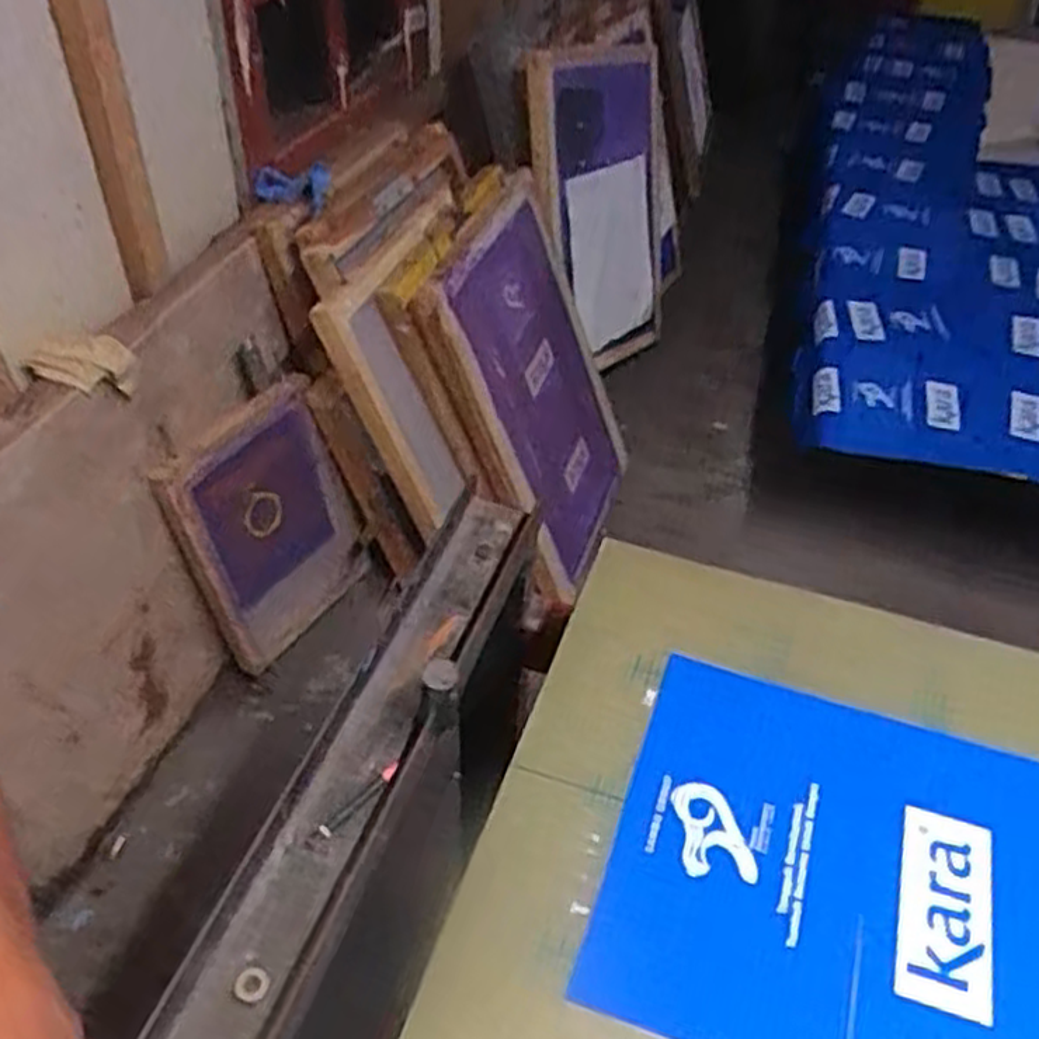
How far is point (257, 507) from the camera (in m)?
1.45
